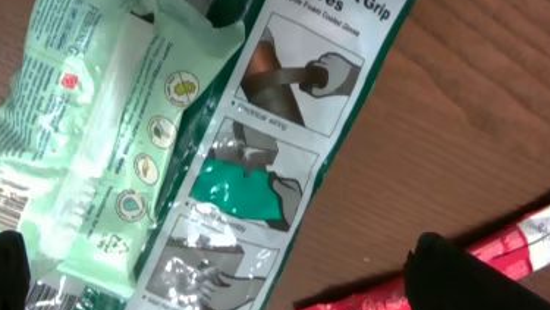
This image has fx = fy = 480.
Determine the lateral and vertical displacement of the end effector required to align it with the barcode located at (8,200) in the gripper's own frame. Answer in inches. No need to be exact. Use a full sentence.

The in-plane displacement from the gripper axis to the barcode located at (8,200) amounts to 3 in left and 2 in down.

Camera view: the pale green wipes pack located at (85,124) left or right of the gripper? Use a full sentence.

The pale green wipes pack located at (85,124) lies to the gripper's left.

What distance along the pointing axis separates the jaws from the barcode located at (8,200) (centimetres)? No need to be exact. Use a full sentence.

Depth-wise, along the approach, the barcode located at (8,200) lies in front of the fingers by 7 cm.

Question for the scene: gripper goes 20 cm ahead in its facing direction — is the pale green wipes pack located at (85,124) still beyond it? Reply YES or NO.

NO

